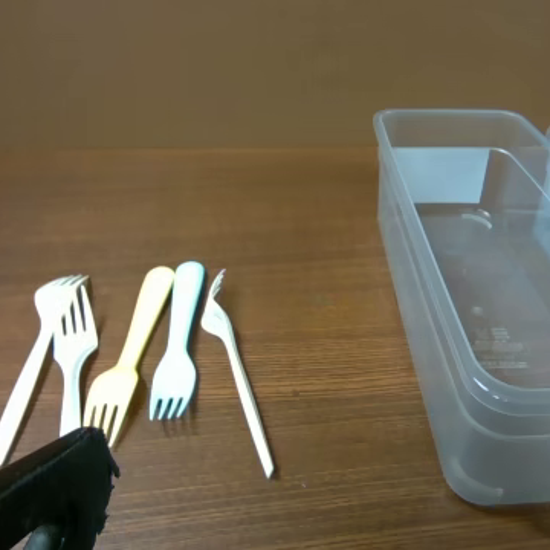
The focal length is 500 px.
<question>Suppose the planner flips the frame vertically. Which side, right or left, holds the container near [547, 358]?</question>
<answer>Right</answer>
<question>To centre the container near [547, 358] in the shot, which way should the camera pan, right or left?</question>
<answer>Right</answer>
